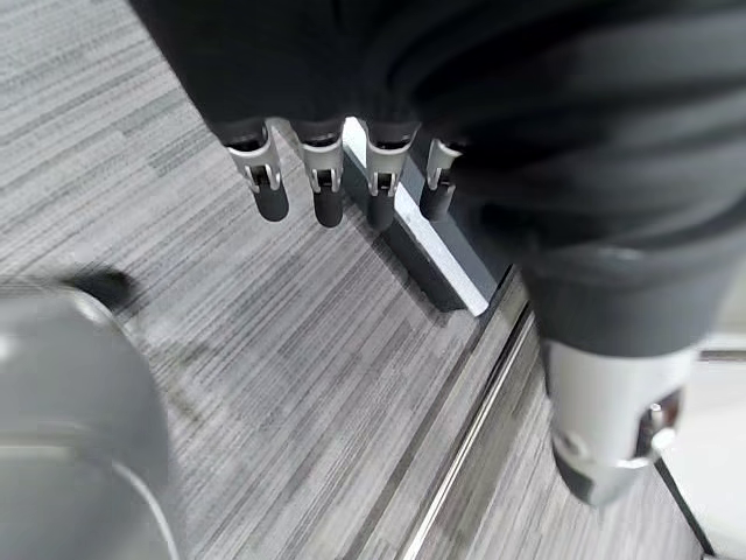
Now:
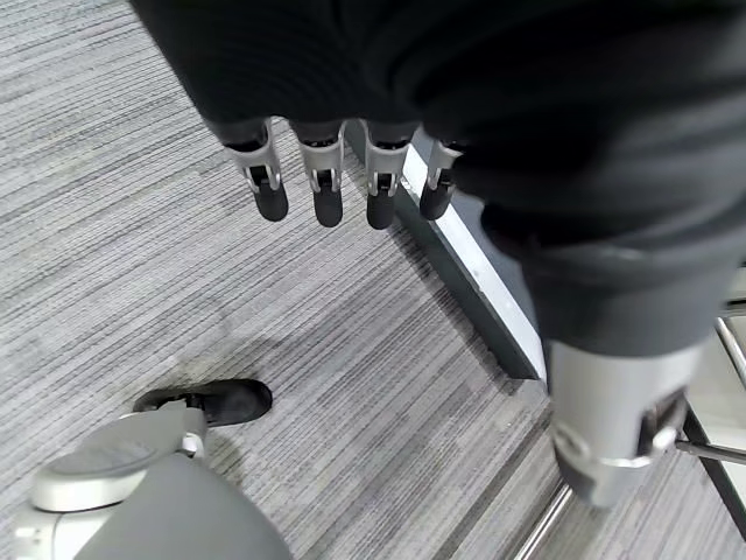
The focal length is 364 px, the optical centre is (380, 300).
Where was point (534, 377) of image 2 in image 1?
[462, 308]
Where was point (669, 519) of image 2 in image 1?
hidden
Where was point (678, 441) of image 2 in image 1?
hidden
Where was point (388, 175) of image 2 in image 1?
on the gripper
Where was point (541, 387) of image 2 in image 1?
[467, 316]
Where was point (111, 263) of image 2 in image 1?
[41, 233]
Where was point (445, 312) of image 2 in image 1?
[383, 259]
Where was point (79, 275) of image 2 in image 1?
[8, 249]
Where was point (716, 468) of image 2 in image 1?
hidden
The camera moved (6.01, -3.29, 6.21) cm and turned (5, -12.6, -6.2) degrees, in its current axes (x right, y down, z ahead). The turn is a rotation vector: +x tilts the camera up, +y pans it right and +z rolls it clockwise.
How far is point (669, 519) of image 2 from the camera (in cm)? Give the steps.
In image 1: hidden, so can't triangulate
Estimated depth: about 95.2 cm
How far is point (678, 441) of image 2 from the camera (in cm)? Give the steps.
In image 1: hidden, so can't triangulate
Estimated depth: about 99.4 cm
